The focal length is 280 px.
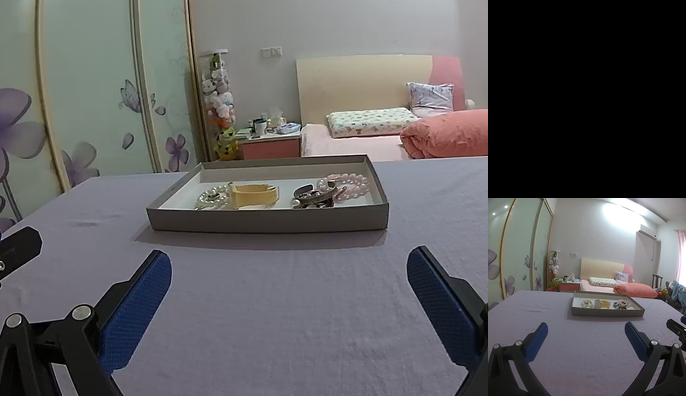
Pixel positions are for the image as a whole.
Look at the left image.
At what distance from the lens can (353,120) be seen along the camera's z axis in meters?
1.837

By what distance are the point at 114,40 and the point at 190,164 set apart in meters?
1.185

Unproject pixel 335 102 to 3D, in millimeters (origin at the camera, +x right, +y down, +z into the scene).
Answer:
(726, -771, 2122)

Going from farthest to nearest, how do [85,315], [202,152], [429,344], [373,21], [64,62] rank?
1. [202,152]
2. [373,21]
3. [64,62]
4. [429,344]
5. [85,315]

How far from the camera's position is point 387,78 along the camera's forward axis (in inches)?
76.40

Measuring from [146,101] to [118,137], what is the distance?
34.0 cm

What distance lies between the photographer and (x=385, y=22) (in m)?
1.800

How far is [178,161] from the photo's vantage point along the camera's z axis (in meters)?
2.063

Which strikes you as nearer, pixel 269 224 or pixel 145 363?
pixel 145 363

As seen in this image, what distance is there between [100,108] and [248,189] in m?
1.189

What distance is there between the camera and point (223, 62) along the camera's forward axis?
2.134 meters

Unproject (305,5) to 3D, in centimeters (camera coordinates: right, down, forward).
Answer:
(44.8, -156.8, 190.6)

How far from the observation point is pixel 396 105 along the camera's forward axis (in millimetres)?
1995

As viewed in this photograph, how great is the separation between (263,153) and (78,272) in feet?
6.254

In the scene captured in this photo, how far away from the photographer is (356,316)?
209 millimetres

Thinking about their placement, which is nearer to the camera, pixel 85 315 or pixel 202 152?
pixel 85 315

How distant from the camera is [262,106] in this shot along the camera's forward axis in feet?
7.663
